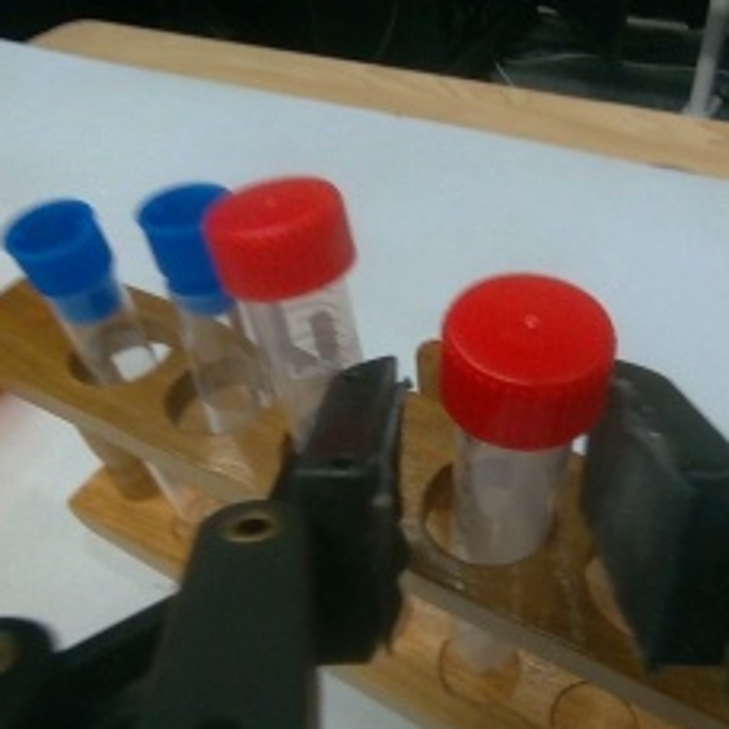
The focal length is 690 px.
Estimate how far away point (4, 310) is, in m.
0.165
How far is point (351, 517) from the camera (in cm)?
7.4
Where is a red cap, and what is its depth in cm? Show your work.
Location: (526, 332)
Edge pixels: (444, 361), (612, 361)
Size in the image = 612 - 444 = 168 px
Actual size: about 1.8 cm
Distance from the camera = focal length * actual size / size in the image = 690 * 1.8 / 168 = 7.4 cm
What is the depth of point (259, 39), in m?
1.521
